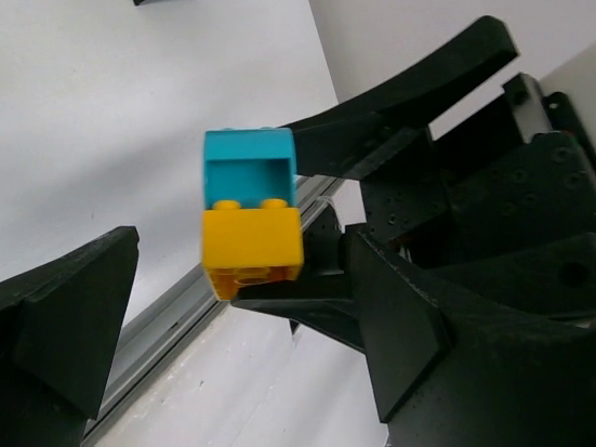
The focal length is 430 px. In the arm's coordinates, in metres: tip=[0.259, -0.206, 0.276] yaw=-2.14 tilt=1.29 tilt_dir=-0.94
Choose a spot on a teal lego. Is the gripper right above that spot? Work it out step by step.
Teal lego: at (249, 162)
Spot straight below the gripper: (240, 238)
Error right in the image: about -0.001 m
Error up in the image: about 0.026 m
Image right, in the arm's axes = (cos(yaw), sin(yaw)) = (cos(-2.14), sin(-2.14)) = (-0.539, -0.842)
Image up, in the arm's axes = (-sin(yaw), cos(yaw)) = (0.842, -0.539)
Move = error right * image right + error up * image up = -0.001 * (-0.539, -0.842) + 0.026 * (0.842, -0.539) = (0.022, -0.013) m
Goal = tip + move = (0.259, -0.206) + (0.022, -0.013) = (0.281, -0.219) m
Distance to move = sqrt(0.022^2 + (-0.013)^2) = 0.026 m
Lined up (within 0.02 m)? 0.026 >= 0.02, so no
